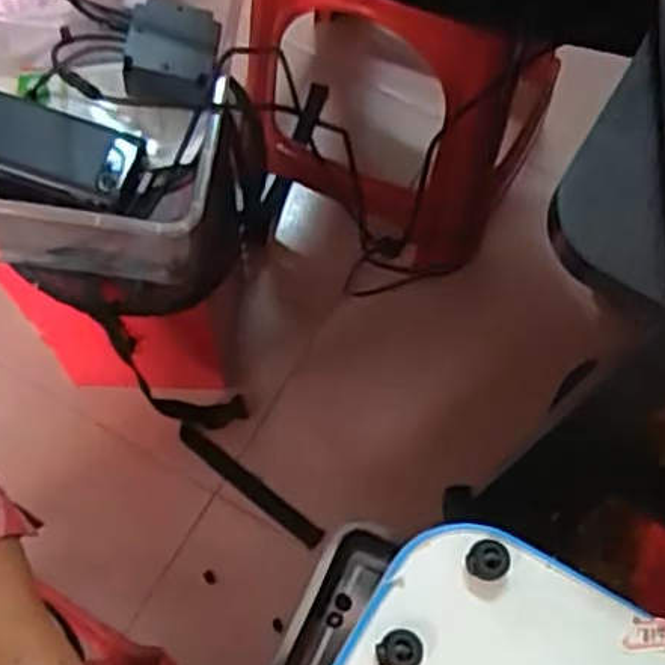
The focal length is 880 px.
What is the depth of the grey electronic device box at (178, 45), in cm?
78.2
